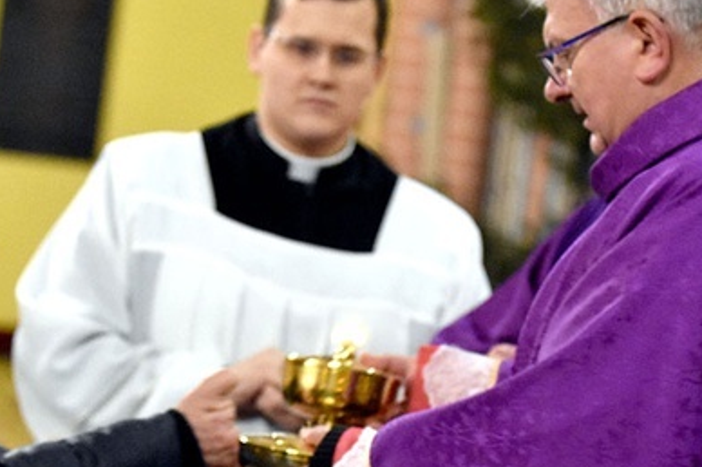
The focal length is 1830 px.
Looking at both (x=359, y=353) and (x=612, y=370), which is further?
(x=359, y=353)

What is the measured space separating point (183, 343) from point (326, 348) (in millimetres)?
308

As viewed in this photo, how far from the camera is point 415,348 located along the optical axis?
12.9 ft

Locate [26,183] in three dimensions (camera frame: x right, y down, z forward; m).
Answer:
(-1.81, -0.28, 10.18)

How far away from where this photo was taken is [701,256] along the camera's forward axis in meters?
2.53

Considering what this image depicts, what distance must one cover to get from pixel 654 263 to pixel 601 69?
0.37 metres

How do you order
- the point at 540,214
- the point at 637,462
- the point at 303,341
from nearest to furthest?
the point at 637,462 → the point at 303,341 → the point at 540,214

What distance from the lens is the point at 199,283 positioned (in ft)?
12.8

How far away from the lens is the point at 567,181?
6.88 m

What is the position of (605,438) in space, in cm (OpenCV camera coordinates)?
(34, 28, 250)

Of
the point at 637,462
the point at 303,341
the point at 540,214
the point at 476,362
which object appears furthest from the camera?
the point at 540,214

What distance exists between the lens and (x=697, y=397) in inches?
98.2

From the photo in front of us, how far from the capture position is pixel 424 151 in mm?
7656

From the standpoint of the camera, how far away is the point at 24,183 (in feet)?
33.4

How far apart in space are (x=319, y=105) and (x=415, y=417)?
1.57 meters

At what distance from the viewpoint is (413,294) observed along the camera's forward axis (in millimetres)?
4014

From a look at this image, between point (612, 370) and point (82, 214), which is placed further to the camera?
point (82, 214)

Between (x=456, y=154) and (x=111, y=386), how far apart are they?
12.5 ft

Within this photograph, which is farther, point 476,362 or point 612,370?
point 476,362

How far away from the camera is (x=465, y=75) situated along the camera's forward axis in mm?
7465

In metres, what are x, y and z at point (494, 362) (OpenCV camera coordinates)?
(0.26, 0.23, 3.30)

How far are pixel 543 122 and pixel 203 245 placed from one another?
302cm

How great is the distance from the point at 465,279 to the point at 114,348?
809mm
